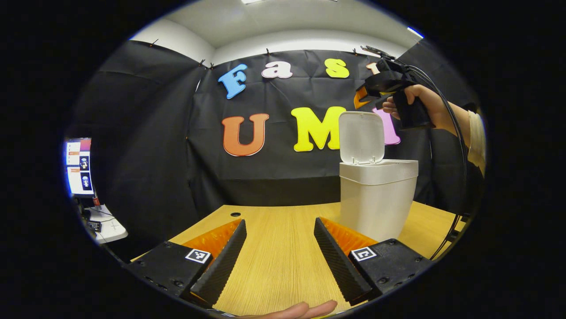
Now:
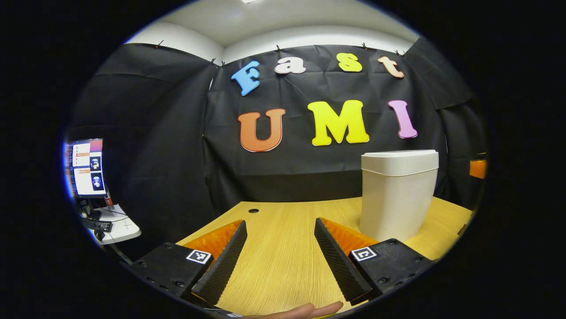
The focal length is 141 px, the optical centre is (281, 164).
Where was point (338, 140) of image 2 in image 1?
[320, 146]
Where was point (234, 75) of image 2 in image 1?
[221, 77]
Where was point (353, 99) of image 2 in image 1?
[337, 105]
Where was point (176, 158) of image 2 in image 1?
[160, 161]
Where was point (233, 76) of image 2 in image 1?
[220, 78]
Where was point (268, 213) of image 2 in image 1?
[250, 217]
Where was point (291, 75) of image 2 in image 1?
[277, 80]
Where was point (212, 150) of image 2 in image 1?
[195, 153]
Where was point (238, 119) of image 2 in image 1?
[222, 122]
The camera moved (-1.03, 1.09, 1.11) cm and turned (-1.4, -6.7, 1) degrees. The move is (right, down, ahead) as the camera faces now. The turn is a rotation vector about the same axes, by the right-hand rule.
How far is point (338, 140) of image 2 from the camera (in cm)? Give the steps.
In image 1: (320, 146)
Lens distortion: small
Corrected for the turn = (320, 146) rotated by (1.4, 6.7, -1) degrees = (338, 141)
Shift in y = 141 - 140 = 1 px, too small to triangulate
Estimated depth ≈ 69.2 cm
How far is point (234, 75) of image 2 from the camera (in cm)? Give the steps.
In image 1: (221, 77)
Lens distortion: too large to triangulate
Estimated depth ≈ 82.9 cm
